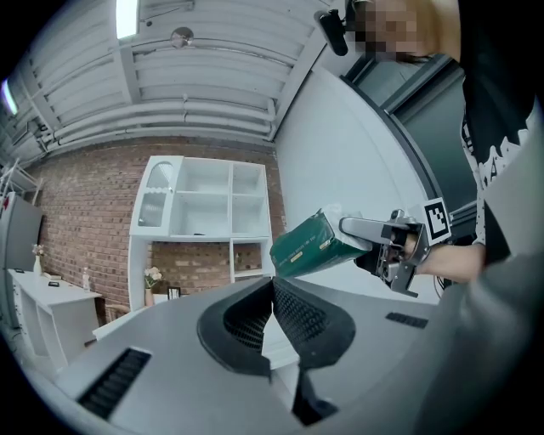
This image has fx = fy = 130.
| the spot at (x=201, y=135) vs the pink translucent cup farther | not in the image |
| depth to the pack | 19 centimeters |
